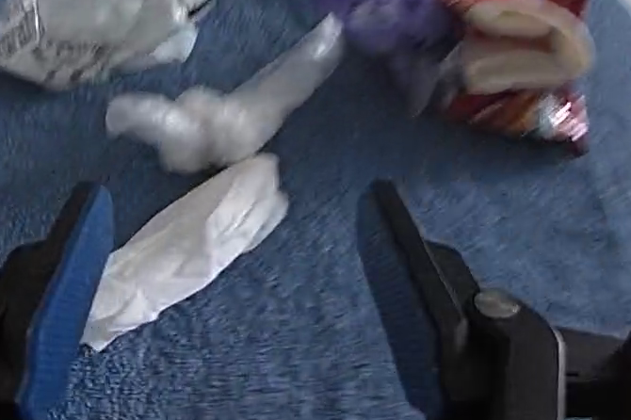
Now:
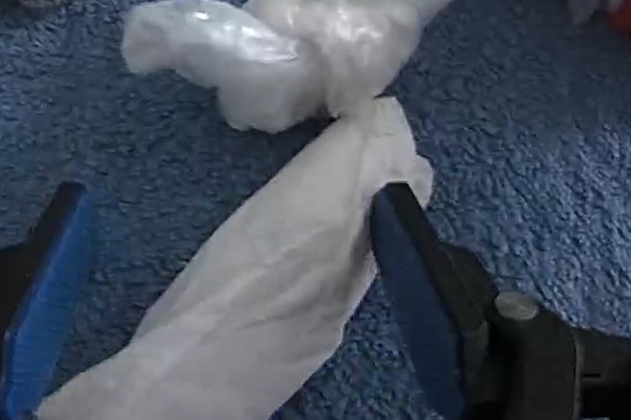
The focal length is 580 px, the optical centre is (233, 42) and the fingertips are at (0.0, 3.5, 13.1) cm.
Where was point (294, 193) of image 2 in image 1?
[188, 211]
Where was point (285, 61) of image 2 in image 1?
[190, 133]
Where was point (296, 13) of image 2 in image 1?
[201, 106]
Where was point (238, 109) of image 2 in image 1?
[166, 159]
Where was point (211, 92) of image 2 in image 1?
[153, 148]
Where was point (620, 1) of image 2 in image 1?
[451, 99]
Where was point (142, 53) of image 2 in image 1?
[114, 124]
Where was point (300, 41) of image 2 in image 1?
[201, 122]
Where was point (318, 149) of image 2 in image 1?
[207, 177]
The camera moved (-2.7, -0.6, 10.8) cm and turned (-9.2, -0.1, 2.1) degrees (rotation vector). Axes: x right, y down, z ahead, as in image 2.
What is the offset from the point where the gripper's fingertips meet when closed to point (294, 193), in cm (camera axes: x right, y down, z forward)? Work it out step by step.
Match in image 1: (188, 211)
Lens distortion: small
Without the rotation = (188, 211) rotated by (9.2, 0.1, -2.1) degrees = (195, 115)
Disparity in x = 195 − 294 = -99 px
Pixels from centre = 195 − 233 = -38 px
Depth = (focal length × move right − pixels from centre × move ahead) ÷ disparity = (580 × (-2.7) − (-38) × 10.8) ÷ (-99) = (-1566 − (-410.4)) ÷ (-99) = -1155.6 ÷ (-99) = 11.7 cm
Right of the camera = (x − centre x) × depth ÷ focal length = (294 − 233) × 11.7 ÷ 580 = 1.2 cm
Down from the camera = (y − centre y) × depth ÷ focal length = (193 − 42) × 11.7 ÷ 580 = 3.0 cm
From the fingertips = (right, down, depth) − fingertips = (1.2, 3.0, 11.7) − (0.0, 3.5, 13.1) = (1.2, -0.5, -1.4) cm
Between the fingers? yes
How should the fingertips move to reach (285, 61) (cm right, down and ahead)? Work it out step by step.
Match in image 1: (190, 133)
Lens distortion: small
Without the rotation = (190, 133) rotated by (9.2, 0.1, -2.1) degrees = (193, 41)
Disparity in x = 193 − 285 = -92 px
Pixels from centre = 193 − 233 = -40 px
Depth = (focal length × move right − pixels from centre × move ahead) ÷ disparity = (580 × (-2.7) − (-40) × 10.8) ÷ (-92) = (-1566 − (-432)) ÷ (-92) = -1134 ÷ (-92) = 12.3 cm
Right of the camera = (x − centre x) × depth ÷ focal length = (285 − 233) × 12.3 ÷ 580 = 1.1 cm
Down from the camera = (y − centre y) × depth ÷ focal length = (61 − 42) × 12.3 ÷ 580 = 0.4 cm
From the fingertips = (right, down, depth) − fingertips = (1.1, 0.4, 12.3) − (0.0, 3.5, 13.1) = (1.1, -3.1, -0.8) cm
Between the fingers? no
